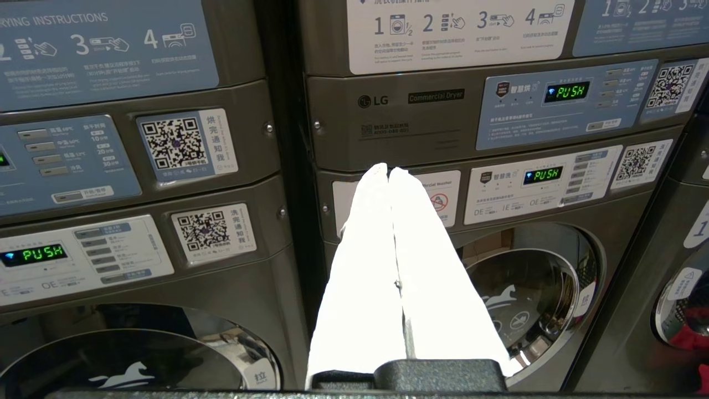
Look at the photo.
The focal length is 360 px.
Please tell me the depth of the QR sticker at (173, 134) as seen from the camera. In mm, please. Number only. 430
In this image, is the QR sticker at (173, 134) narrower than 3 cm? Nope
